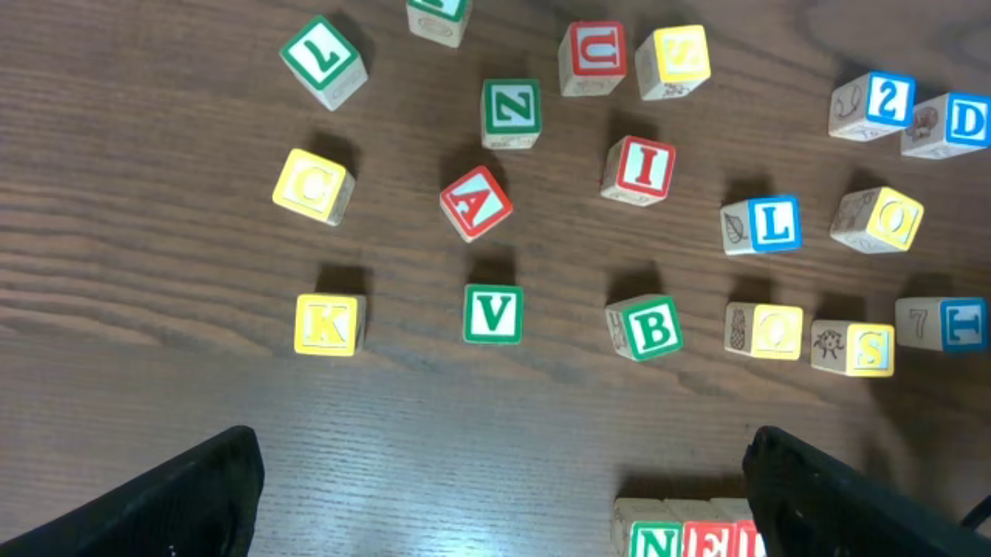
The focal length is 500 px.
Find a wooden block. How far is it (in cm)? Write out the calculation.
Position in the image: (672, 53)
Endpoints: (636, 67), (708, 57)
Apparent size = √((708 - 636)² + (67 - 57)²) = 73 px
Actual size ≈ 4.0 cm
Depth = focal length × actual size / apparent size = 500 × 4.0 / 73 = 27.4 cm
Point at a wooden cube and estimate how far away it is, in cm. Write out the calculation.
Position in the image: (878, 215)
Endpoints: (864, 253), (890, 188)
Apparent size = √((890 - 864)² + (253 - 188)²) = 70 px
Actual size ≈ 4.2 cm
Depth = focal length × actual size / apparent size = 500 × 4.2 / 70 = 30.0 cm
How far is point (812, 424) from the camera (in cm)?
31.5
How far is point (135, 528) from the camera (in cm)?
6.4
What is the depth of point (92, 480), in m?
0.271
